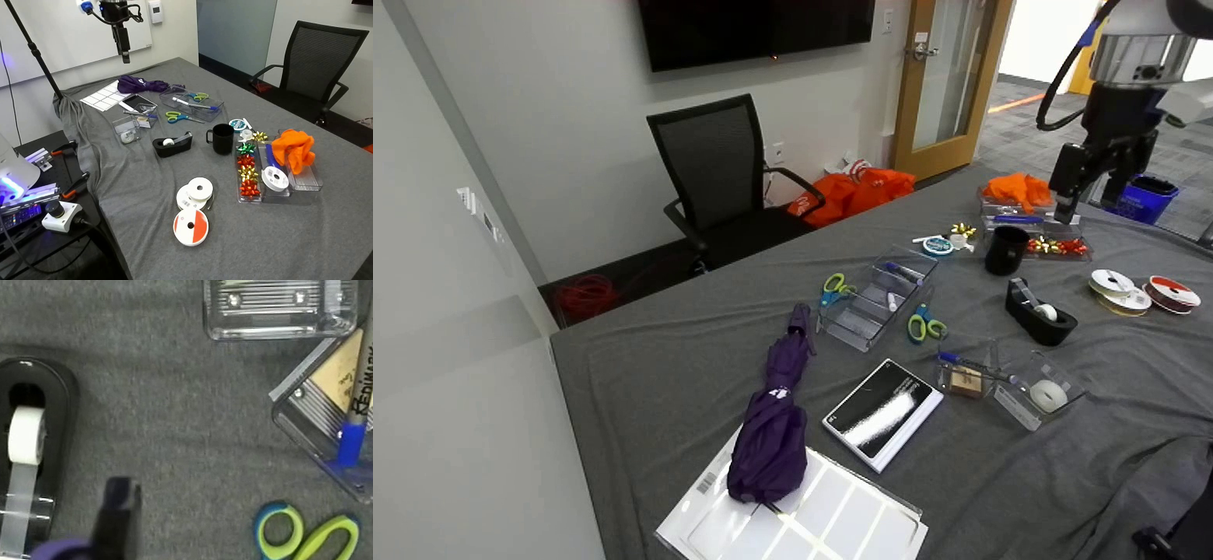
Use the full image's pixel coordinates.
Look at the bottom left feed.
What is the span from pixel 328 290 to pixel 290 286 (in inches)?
1.17

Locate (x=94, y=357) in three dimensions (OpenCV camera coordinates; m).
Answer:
(-0.074, -0.050, 0.514)

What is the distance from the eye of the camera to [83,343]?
1.679 feet

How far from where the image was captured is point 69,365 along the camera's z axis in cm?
51.6

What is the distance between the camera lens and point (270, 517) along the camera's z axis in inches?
21.06

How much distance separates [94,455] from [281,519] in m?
0.17

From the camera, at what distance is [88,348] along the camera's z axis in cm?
51.2

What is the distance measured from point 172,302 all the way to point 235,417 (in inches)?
4.15

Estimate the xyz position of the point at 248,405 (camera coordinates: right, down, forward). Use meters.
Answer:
(0.050, -0.012, 0.519)

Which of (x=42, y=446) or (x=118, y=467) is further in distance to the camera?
(x=118, y=467)

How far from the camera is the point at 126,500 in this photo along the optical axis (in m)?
0.14

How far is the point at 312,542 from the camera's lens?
20.85 inches

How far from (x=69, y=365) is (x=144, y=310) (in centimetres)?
7.5

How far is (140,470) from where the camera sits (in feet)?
1.75

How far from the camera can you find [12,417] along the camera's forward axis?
0.47 metres

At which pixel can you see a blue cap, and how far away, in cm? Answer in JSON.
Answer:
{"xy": [350, 445], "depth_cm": 49.1}

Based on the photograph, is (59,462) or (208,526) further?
(208,526)
